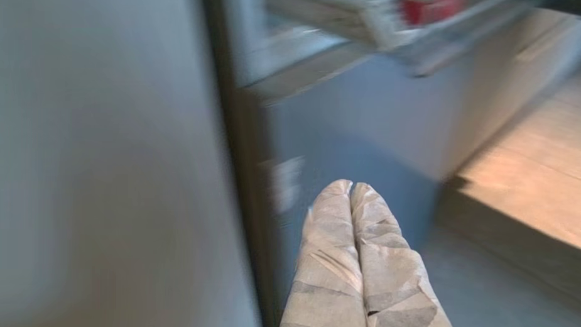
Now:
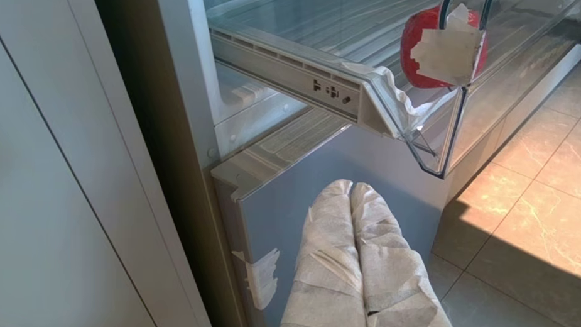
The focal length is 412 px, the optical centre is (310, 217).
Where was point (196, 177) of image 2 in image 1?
[235, 94]
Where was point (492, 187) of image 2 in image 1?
[494, 165]
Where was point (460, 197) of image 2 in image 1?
[461, 173]
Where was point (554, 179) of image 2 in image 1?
[554, 161]
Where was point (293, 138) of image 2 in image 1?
[311, 69]
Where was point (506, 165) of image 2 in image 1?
[509, 148]
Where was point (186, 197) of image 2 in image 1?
[228, 112]
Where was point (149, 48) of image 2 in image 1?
out of view
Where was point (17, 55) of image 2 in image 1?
out of view
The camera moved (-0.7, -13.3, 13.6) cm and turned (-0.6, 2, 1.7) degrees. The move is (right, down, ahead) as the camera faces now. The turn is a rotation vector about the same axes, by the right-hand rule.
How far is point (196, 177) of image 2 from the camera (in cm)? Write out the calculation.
In image 1: (235, 94)
Lens distortion: small
Without the rotation = (235, 94) rotated by (0.6, -2, -1.7) degrees = (216, 91)
Parallax in y = 91 - 177 = -86 px
Pixels from centre = 91 - 217 = -126 px
Depth = (focal length * move down - pixels from centre * move ahead) / parallax = (412 * (-13.3) - (-126) * 13.6) / (-86) = (-5479.6 - (-1713.6)) / (-86) = -3766 / (-86) = 43.8 cm
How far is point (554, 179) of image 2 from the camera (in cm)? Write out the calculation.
In image 1: (554, 161)
Lens distortion: small
Without the rotation = (554, 161) rotated by (0.6, -2, -1.7) degrees = (534, 151)
Parallax in y = 151 - 179 = -28 px
Pixels from centre = 151 - 217 = -66 px
Depth = (focal length * move down - pixels from centre * move ahead) / parallax = (412 * (-13.3) - (-66) * 13.6) / (-28) = (-5479.6 - (-897.6)) / (-28) = -4582 / (-28) = 163.6 cm
